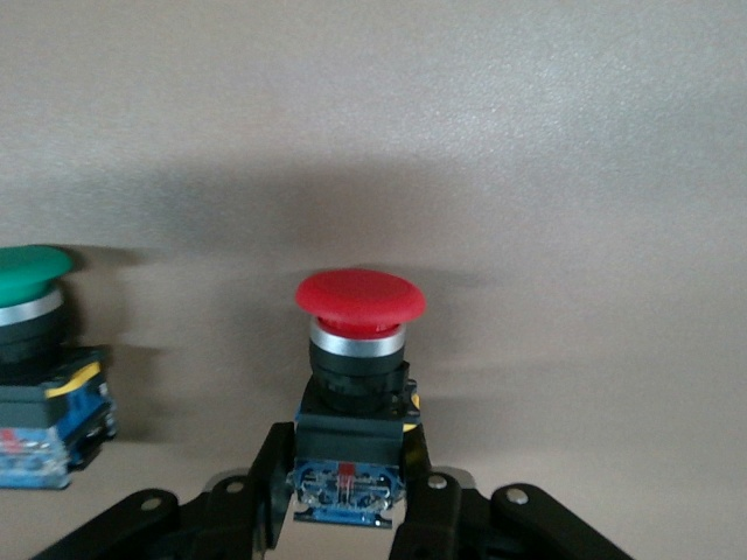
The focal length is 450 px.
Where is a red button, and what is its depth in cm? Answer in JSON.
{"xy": [358, 302], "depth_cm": 12.8}
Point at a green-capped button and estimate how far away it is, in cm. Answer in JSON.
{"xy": [29, 267], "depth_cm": 13.8}
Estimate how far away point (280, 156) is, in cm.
14.4
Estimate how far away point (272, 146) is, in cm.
14.3
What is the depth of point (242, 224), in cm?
15.0
